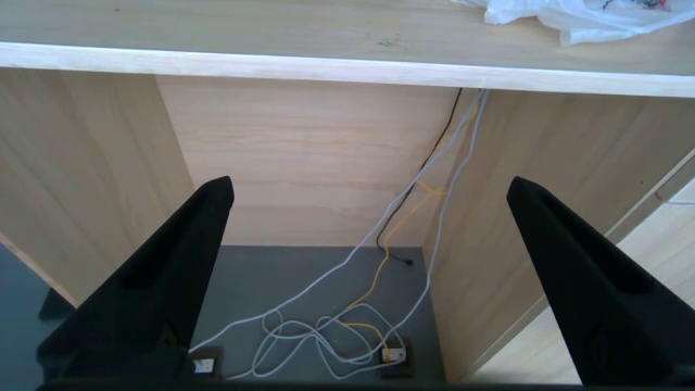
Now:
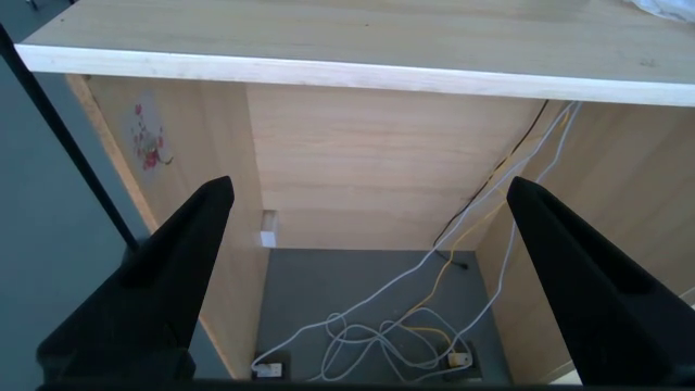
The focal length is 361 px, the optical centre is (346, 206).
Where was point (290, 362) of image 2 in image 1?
[222, 357]
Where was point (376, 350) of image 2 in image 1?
[309, 345]
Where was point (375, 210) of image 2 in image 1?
[312, 205]
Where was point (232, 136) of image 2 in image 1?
[133, 130]
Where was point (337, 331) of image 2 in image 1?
[272, 327]
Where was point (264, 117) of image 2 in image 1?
[181, 113]
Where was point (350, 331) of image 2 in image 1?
[285, 327]
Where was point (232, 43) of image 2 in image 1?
out of view
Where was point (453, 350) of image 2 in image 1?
[385, 345]
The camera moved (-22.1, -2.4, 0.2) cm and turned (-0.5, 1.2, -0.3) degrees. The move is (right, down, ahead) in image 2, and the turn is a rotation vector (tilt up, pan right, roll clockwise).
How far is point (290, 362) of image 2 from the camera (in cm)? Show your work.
Match in image 1: (222, 357)
Lens distortion: small
Without the rotation = (222, 357) rotated by (0.5, -1.2, 0.3) degrees = (213, 354)
Parallax in x = 213 - 290 = -77 px
Pixels from centre = 213 - 346 = -133 px
Depth = (focal length * move right - pixels from centre * move ahead) / parallax = (361 * (-22.1) - (-133) * 0.2) / (-77) = (-7978.1 - (-26.6)) / (-77) = -7951.5 / (-77) = 103.3 cm
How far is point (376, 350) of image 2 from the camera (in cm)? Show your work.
Match in image 1: (309, 345)
Lens distortion: small
Without the rotation = (309, 345) rotated by (0.5, -1.2, 0.3) degrees = (301, 342)
Parallax in x = 301 - 376 = -75 px
Pixels from centre = 301 - 346 = -45 px
Depth = (focal length * move right - pixels from centre * move ahead) / parallax = (361 * (-22.1) - (-45) * 0.2) / (-75) = (-7978.1 - (-9)) / (-75) = -7969.1 / (-75) = 106.3 cm
